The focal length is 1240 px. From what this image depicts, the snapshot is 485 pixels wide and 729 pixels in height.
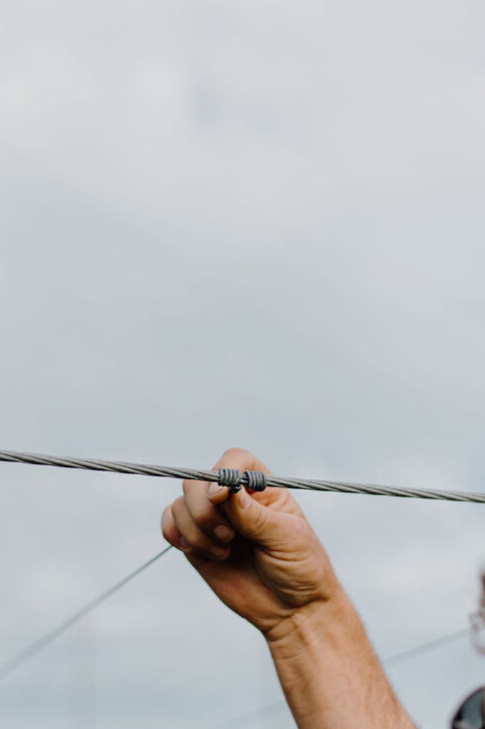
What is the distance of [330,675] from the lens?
4.28ft

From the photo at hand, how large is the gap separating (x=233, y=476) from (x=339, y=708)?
0.95 ft

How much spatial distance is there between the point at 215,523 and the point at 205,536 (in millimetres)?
27

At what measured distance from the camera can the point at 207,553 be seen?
1308 millimetres

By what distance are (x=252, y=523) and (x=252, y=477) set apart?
0.18ft

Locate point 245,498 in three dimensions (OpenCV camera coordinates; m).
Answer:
(0.00, 0.13, 1.22)

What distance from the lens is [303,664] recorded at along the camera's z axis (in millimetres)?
1321

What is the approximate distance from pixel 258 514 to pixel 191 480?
0.08m

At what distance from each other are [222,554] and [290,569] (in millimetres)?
74

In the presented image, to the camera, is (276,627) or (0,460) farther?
(276,627)

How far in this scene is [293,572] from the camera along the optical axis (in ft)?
4.26

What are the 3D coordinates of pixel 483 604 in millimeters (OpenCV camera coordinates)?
(190, 189, 966)

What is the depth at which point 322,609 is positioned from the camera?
1.33 meters

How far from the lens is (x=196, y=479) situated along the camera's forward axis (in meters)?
1.20

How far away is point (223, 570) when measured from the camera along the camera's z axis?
134 centimetres

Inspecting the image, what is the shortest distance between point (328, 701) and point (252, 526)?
0.21 m

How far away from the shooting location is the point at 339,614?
1.33 metres

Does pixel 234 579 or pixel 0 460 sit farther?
pixel 234 579

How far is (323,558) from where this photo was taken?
1.32 meters

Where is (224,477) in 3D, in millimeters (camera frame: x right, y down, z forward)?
(-18, 110, 1197)
